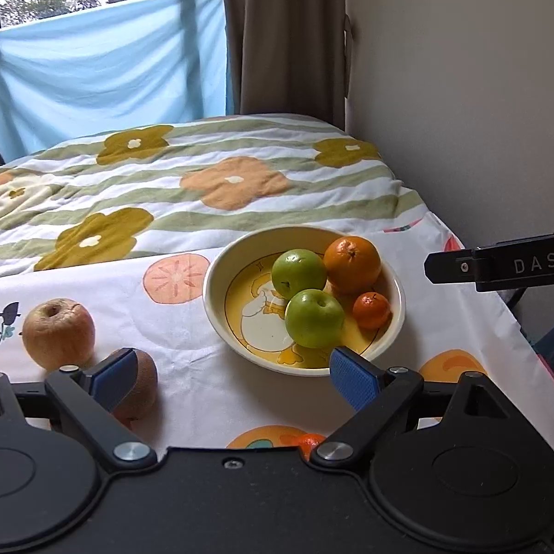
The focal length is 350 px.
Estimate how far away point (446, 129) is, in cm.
81.5
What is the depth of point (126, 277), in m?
0.40
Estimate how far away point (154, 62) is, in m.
1.31
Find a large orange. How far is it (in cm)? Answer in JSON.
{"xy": [350, 257], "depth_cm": 32.7}
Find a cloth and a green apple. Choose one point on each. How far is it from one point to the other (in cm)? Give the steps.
Cloth: pixel (284, 3), depth: about 105.0 cm
Green apple: pixel (314, 315), depth: about 28.1 cm
Difference in the image plane: about 112.6 cm
Depth difference = 105.0 - 28.1 = 76.9 cm
Straight-line distance = sqrt(difference in the image plane^2 + depth difference^2) = sqrt(112.6^2 + 76.9^2) = 136.4 cm
